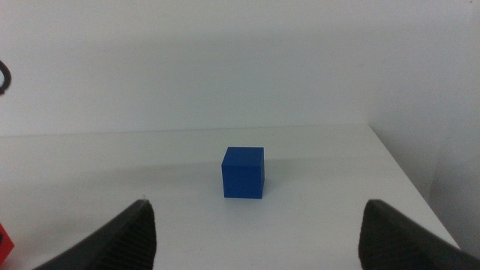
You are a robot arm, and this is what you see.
The blue cube sits 426 millimeters from the camera.
In reality, the blue cube is 53 millimeters wide.
